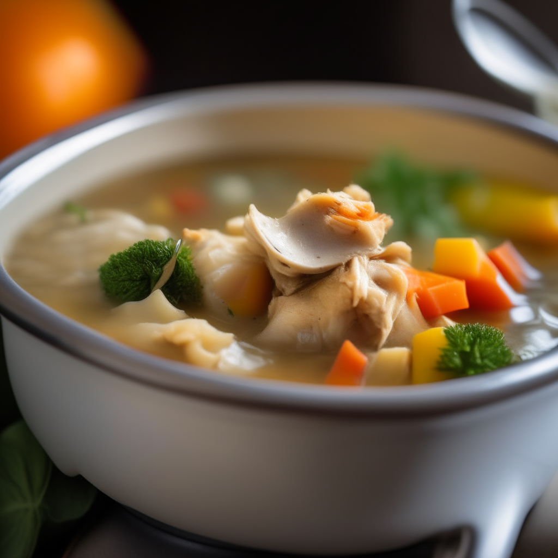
closer to viewer the green parsley sprig seen at (x=414, y=196) vs the dumpling piece seen at (x=76, y=247): The dumpling piece
the yellow vegetable piece seen at (x=428, y=356) depth from viewpoint: 27.9 cm
distance the diced carrot seen at (x=474, y=274) to the yellow vegetable piece seen at (x=428, y=356): 5.1 cm
the diced carrot seen at (x=474, y=274) distance from viewpoint: 32.1 cm
point (x=73, y=68) camera range: 48.9 cm
point (x=499, y=195) depth estimate: 39.9 cm
